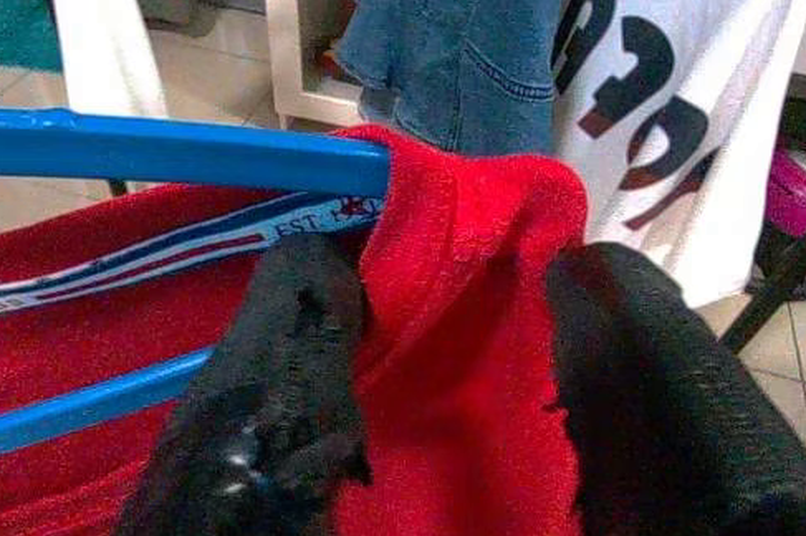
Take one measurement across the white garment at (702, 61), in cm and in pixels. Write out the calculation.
Physical size ≈ 15.8 cm
Edges: (576, 53), (789, 68)
Apparent size = √((789 - 576)² + (68 - 53)²) = 214 px
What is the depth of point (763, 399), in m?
0.063
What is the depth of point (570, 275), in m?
0.084
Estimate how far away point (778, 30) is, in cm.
39.9
